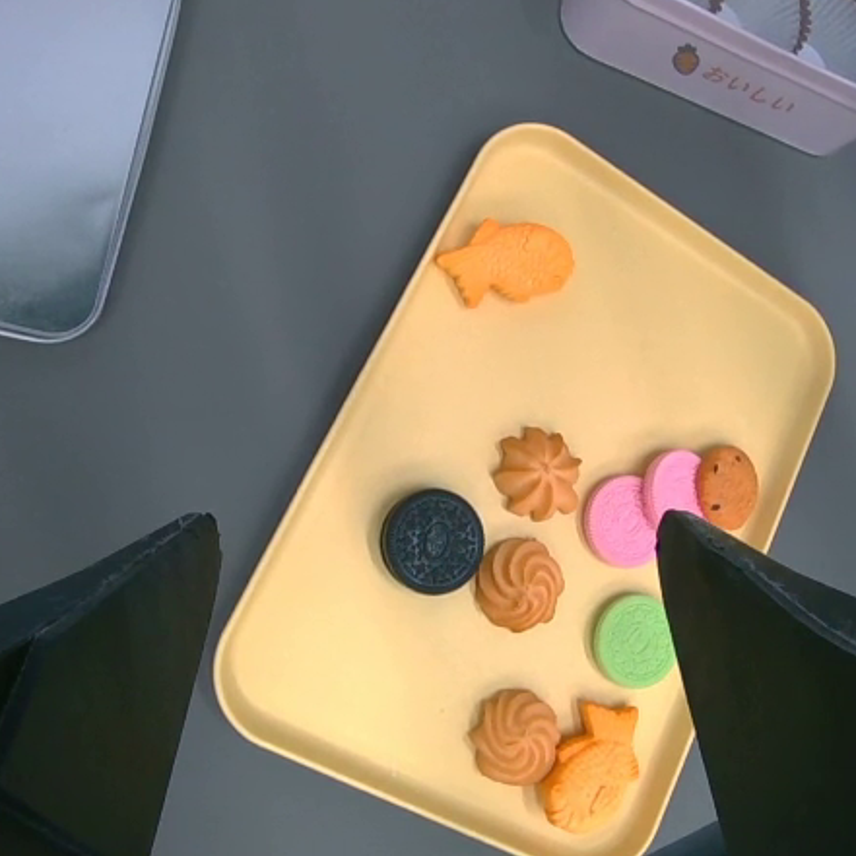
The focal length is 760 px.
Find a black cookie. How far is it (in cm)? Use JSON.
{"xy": [431, 530], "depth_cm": 32.6}
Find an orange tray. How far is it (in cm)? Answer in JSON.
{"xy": [668, 346], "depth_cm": 38.1}
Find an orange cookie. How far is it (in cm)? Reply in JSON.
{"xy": [724, 472], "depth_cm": 37.0}
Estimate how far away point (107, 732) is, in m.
0.10
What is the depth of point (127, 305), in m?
0.31
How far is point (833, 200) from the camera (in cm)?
42.1
